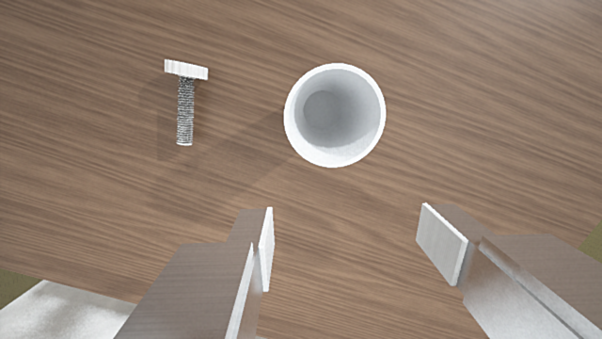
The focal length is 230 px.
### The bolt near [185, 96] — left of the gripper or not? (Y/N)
Y

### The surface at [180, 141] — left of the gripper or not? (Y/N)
Y

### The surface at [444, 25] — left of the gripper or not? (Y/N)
N

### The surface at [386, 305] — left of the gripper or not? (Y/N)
N

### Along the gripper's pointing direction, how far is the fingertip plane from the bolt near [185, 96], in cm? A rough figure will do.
In the pointing direction, the distance still to close between the jaws and the bolt near [185, 96] is 16 centimeters.

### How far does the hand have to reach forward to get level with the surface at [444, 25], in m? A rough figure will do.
The approach-axis offset between the TCP and the surface at [444, 25] is 0.18 meters.

